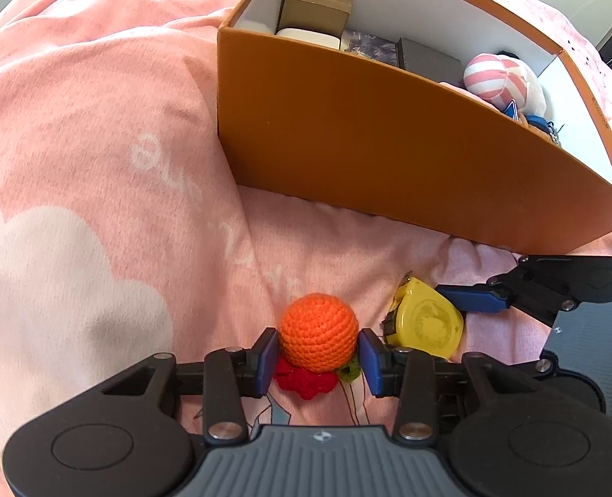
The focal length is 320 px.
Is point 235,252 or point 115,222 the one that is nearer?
point 115,222

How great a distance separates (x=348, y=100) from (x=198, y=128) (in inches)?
3.08

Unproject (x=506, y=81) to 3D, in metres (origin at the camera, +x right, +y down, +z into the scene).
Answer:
(0.172, -0.148, 0.214)

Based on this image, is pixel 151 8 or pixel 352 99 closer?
pixel 352 99

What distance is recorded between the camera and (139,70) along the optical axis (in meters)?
0.13

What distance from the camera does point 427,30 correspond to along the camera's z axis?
25.7cm

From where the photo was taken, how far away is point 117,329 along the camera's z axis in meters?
0.10

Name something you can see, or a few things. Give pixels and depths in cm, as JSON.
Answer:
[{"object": "orange box", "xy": [364, 134], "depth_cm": 14.5}, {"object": "crocheted orange ball", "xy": [318, 337], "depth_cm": 13.2}, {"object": "bed", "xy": [82, 152], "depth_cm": 10.6}]

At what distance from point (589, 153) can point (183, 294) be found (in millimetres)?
323

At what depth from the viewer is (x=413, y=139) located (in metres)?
0.14

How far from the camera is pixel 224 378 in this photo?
8.2cm

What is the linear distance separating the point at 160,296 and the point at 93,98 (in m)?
0.10

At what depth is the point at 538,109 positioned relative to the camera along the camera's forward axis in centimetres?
23.3

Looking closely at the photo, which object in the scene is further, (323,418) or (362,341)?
(323,418)

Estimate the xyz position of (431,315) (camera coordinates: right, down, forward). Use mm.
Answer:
(81, 43, 195)

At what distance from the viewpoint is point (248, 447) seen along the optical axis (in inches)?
2.18

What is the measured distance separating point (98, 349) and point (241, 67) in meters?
0.12

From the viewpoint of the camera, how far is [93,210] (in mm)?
105
